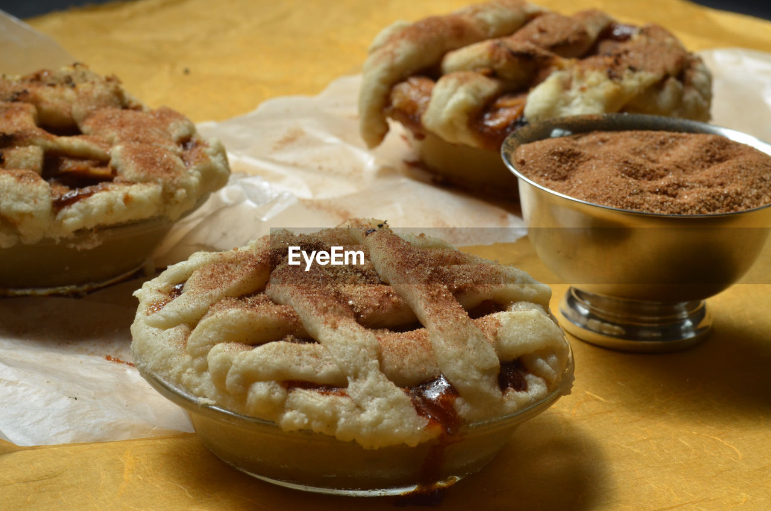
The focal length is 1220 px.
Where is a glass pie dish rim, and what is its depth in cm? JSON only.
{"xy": [251, 420], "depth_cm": 32.1}
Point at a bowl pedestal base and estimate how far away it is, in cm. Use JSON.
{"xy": [633, 322], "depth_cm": 43.6}
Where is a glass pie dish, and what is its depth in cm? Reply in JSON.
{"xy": [353, 357], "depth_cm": 32.5}
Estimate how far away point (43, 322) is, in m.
0.440
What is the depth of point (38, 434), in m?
0.366
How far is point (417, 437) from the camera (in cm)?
31.5
